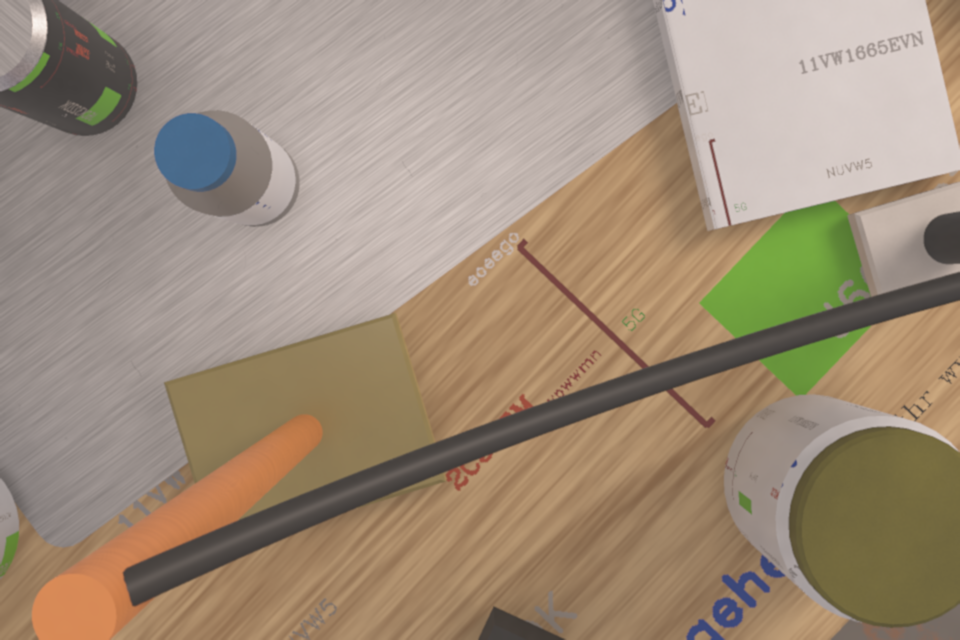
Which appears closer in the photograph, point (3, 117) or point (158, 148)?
point (158, 148)

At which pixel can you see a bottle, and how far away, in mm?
(226, 168), 470 mm

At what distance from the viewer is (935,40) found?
602 mm

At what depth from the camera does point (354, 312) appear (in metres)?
0.604

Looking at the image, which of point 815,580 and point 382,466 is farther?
point 815,580

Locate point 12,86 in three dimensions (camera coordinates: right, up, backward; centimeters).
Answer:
(-18.6, 9.3, -47.3)

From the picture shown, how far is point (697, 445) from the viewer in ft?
1.991

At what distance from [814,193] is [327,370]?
0.255 meters

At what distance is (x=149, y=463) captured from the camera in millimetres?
606

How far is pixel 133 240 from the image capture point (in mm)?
603

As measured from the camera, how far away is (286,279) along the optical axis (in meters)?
0.604

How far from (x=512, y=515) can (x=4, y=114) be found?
1.077 ft

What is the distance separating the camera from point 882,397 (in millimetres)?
606

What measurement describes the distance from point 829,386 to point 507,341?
6.53 inches

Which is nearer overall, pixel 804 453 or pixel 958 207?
pixel 804 453

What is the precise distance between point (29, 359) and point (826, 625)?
429 mm

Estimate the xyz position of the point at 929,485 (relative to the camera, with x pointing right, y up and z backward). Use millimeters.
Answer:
(180, -66, -476)

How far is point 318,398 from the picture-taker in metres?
0.590
